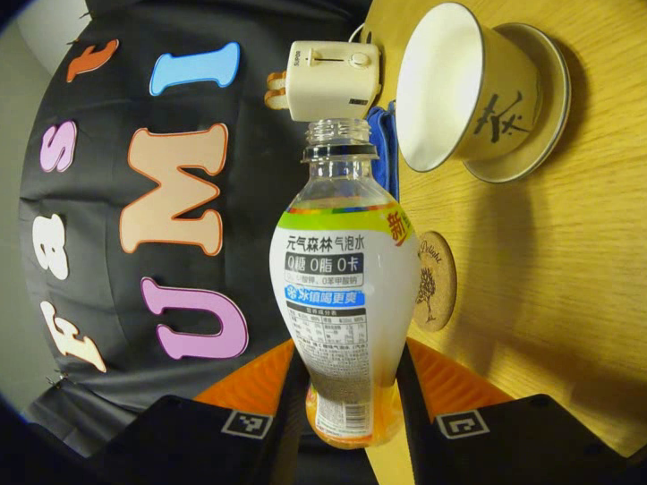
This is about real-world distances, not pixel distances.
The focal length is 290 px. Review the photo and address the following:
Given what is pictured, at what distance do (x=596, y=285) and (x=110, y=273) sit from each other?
96.7 cm

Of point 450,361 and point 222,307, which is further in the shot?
point 222,307

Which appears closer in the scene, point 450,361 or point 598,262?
point 598,262

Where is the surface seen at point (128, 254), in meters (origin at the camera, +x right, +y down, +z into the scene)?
(-0.557, 0.050, 0.679)

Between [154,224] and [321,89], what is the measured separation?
0.570 meters

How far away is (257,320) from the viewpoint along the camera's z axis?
0.694 m

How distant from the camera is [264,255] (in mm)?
690

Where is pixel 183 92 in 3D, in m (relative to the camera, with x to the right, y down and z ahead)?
(-0.410, -0.464, 0.636)

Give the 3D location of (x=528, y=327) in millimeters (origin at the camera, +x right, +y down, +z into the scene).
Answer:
(86, 44, 95)

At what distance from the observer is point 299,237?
89 millimetres

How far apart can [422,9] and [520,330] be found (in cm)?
36.8

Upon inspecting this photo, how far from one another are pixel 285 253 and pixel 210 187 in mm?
669

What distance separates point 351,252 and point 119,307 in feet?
2.972

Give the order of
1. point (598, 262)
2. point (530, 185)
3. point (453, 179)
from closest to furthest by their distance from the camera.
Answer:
point (598, 262) < point (530, 185) < point (453, 179)

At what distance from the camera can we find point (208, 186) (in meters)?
0.679

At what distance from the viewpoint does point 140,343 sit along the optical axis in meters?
0.691

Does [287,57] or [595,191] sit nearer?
[595,191]

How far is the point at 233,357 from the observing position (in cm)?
69.9

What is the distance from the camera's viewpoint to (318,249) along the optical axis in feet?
0.278

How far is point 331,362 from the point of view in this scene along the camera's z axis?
0.316 ft

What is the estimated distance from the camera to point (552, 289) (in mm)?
82

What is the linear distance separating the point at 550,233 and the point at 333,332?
9.0 centimetres

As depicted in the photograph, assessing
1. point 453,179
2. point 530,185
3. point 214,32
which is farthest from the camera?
point 214,32
